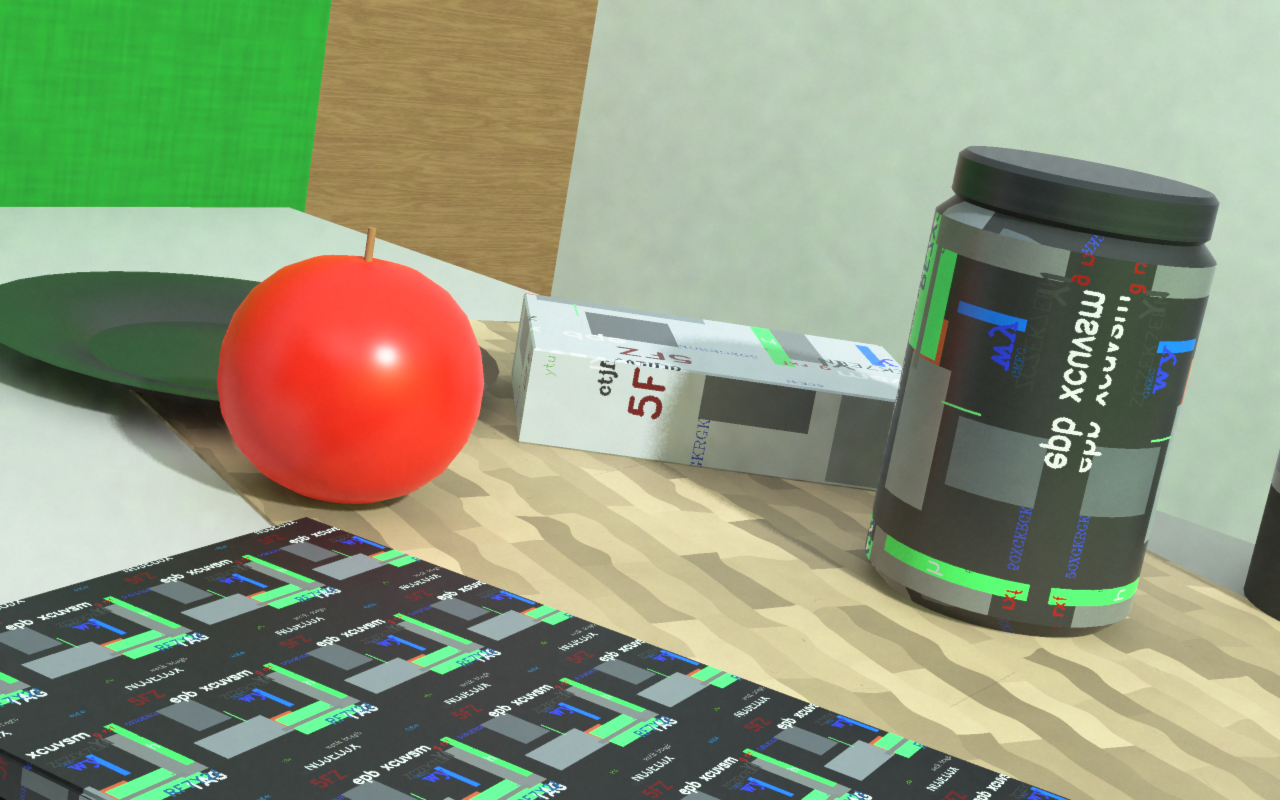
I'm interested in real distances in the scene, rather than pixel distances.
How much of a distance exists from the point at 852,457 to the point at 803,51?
519mm

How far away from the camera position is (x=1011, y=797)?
43.5 cm

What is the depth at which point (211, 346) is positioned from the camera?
73.1cm

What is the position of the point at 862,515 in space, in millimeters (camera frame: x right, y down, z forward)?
(79, 41, 673)

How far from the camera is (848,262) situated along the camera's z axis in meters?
1.153

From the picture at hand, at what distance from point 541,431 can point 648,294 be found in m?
0.579

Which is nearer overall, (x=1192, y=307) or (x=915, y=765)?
(x=915, y=765)

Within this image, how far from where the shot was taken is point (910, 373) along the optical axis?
58.7 cm

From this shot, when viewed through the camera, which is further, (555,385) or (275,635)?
(555,385)

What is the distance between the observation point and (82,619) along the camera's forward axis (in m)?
0.443

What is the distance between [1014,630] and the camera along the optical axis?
574 mm

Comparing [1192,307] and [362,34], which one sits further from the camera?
[362,34]

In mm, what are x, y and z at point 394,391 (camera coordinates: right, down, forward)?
(-72, -2, 551)

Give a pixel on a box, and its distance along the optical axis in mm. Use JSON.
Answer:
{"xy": [702, 393], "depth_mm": 689}

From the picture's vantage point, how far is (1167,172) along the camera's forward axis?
1.016m

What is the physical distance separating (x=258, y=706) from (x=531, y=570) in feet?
0.504

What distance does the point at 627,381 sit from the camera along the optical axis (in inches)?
26.99

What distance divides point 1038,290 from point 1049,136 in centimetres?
53.7
